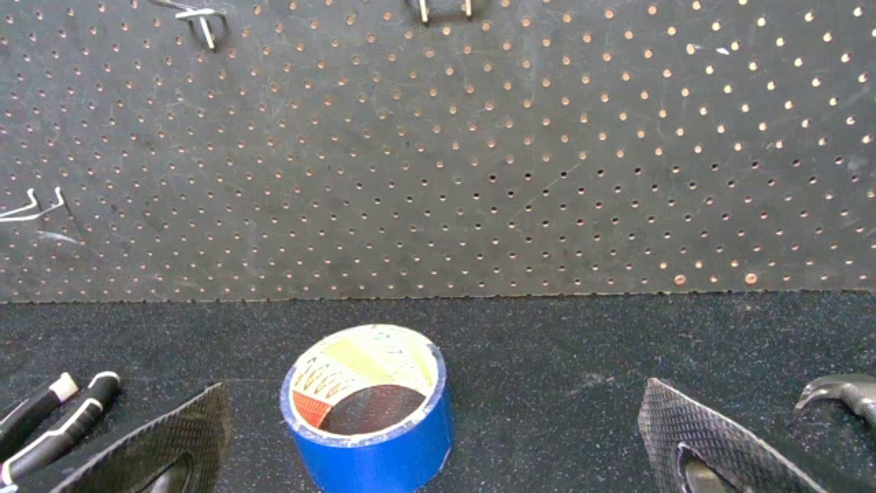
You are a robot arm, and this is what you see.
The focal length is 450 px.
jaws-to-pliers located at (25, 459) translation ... 9.7 in to the left, 6.4 in down, 3.8 in forward.
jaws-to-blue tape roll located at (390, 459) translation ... 0.9 in to the left, 4.7 in down, 2.8 in forward.
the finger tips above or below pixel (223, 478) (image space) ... Above.
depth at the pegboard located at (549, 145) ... 12.3 in.
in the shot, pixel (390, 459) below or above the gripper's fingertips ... Below.
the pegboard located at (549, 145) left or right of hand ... Right.
